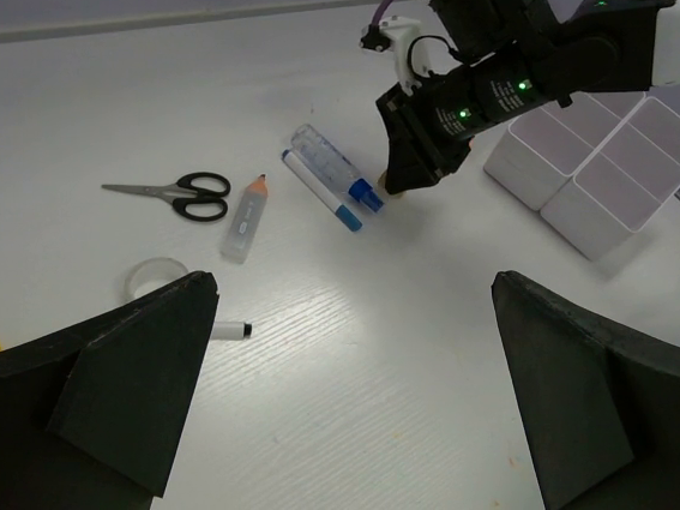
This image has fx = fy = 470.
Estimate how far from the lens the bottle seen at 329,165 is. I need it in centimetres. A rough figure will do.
Approx. 50cm.
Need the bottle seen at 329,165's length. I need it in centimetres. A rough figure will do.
Approx. 12cm.
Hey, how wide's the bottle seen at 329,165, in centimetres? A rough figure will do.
Approx. 3cm.
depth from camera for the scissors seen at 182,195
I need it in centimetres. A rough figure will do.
Approx. 46cm.
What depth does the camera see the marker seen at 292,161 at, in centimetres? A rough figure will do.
Approx. 51cm.
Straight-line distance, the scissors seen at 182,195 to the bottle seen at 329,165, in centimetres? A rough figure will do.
Approx. 15cm.
